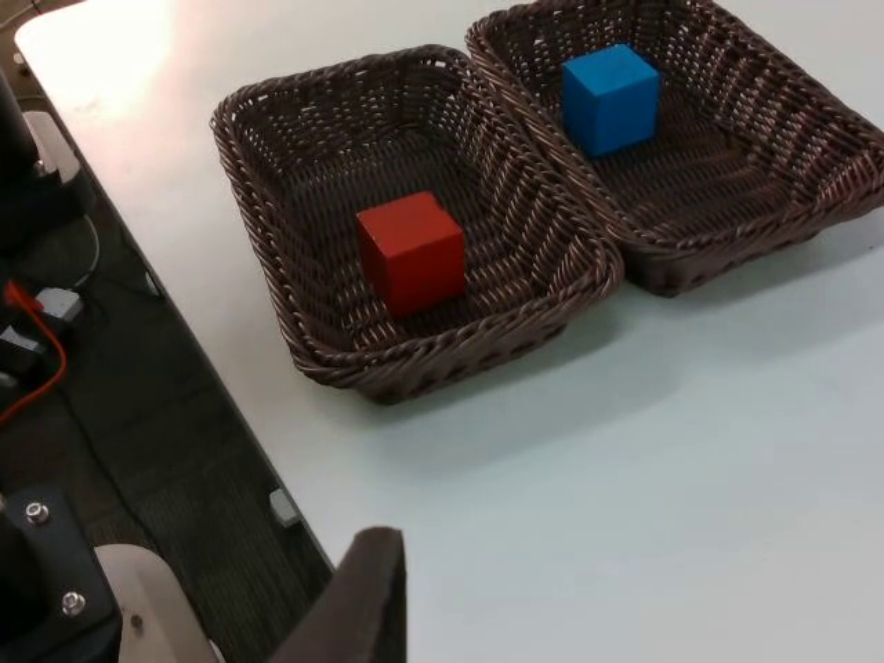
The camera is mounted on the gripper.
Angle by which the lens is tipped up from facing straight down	43 degrees
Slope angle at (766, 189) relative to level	1 degree
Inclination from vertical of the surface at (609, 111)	2 degrees
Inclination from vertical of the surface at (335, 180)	89 degrees
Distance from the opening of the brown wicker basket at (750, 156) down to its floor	5.5 centimeters
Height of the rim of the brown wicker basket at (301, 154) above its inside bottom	5.3 centimeters
